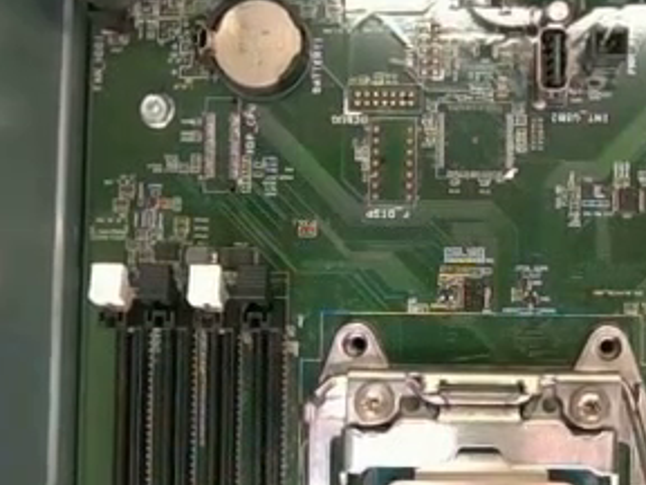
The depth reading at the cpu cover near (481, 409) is 7 inches.
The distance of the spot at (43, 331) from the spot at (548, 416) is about 4 inches.
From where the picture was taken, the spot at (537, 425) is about 7 inches away.
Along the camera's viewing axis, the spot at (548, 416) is 7 inches out.
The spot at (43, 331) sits 8 inches from the camera.
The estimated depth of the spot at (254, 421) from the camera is 8 inches.
